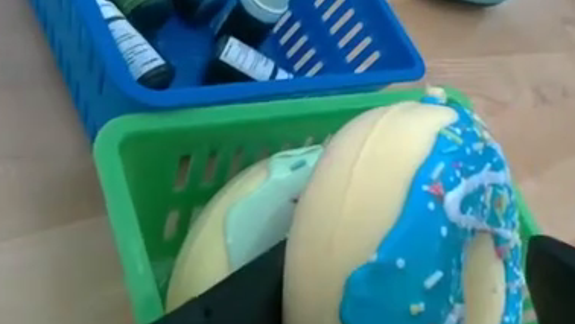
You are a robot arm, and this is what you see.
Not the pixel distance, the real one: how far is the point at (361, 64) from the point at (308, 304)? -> 13.5 cm
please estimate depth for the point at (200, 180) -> 13.2 cm
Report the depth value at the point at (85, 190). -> 15.8 cm
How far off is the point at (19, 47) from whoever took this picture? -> 17.2 cm
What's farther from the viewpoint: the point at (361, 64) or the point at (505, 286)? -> The point at (361, 64)
